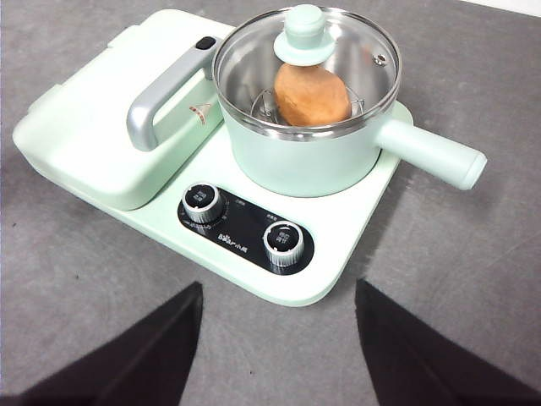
jaw tips to the potato at (x=312, y=94) forward along the gripper's pointing direction: 22.1 cm.
jaw tips to the small steamer at (x=296, y=152) forward along the gripper's pointing direction: 19.0 cm.
jaw tips to the griddle lid at (x=102, y=127) forward along the gripper's pointing direction: 27.0 cm.
wrist-cam fingertip alignment to the griddle lid at (x=102, y=127): Left by 17.0 cm and up by 0.5 cm.
the small steamer at (x=296, y=152) lateral side relative to the gripper: Right.
